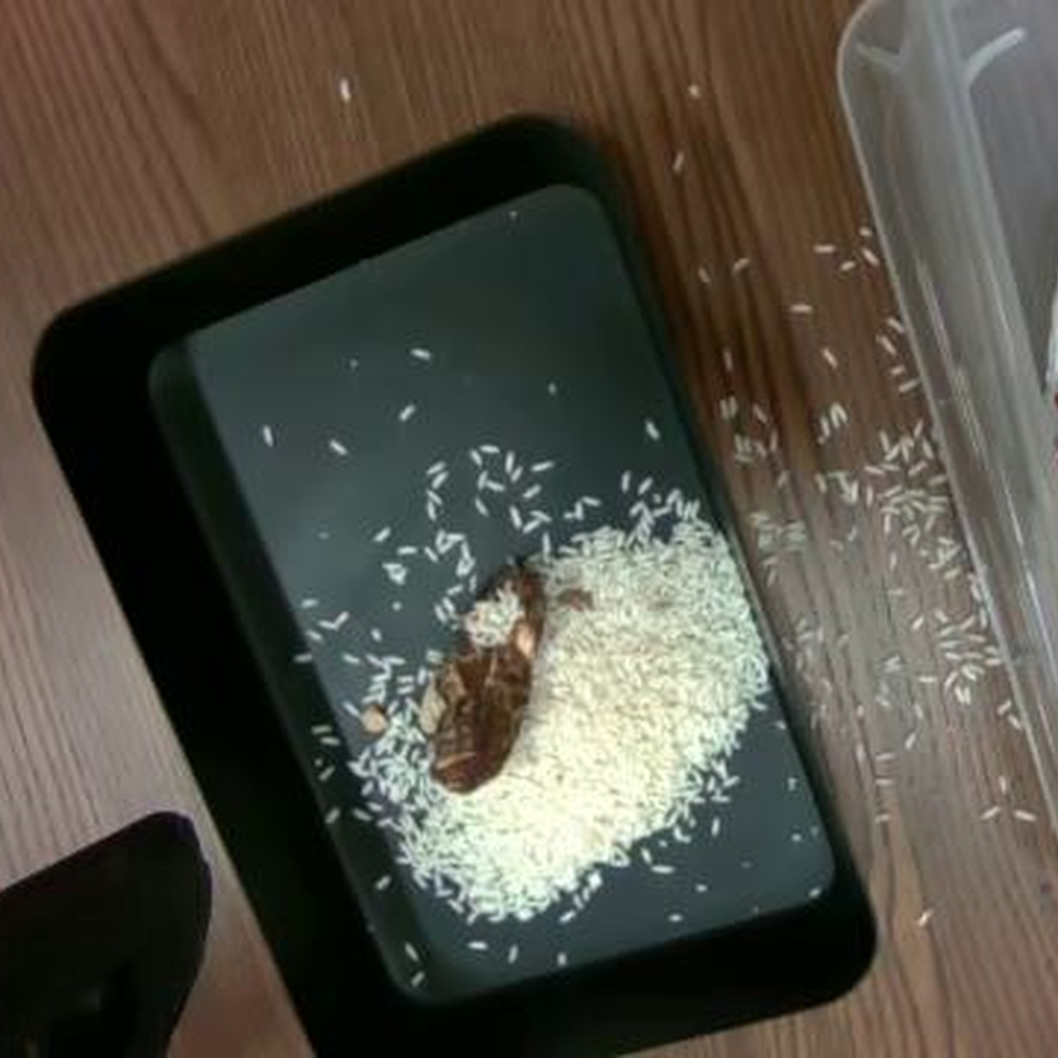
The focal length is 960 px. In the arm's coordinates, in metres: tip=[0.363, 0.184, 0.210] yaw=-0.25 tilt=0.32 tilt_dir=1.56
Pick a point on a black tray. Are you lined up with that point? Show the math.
Black tray: at (204, 357)
Spot straight below the gripper: (718, 544)
Offset right in the image ≈ -0.171 m
Offset up in the image ≈ 0.058 m
Image right, in the arm's axes = (cos(yaw), sin(yaw)) = (cos(-0.25), sin(-0.25)) = (0.969, -0.247)
Image up, in the arm's axes = (-sin(yaw), cos(yaw)) = (0.247, 0.969)
Move = offset right · image right + offset up · image up = -0.171 · (0.969, -0.247) + 0.058 · (0.247, 0.969) = (-0.151, 0.098) m
New position = tip + move = (0.363, 0.184) + (-0.151, 0.098) = (0.212, 0.282) m
Length of the move = √((-0.151)² + 0.098²) = 0.180 m
Lined up (within 0.02 m)? 0.180 ≥ 0.02, so no
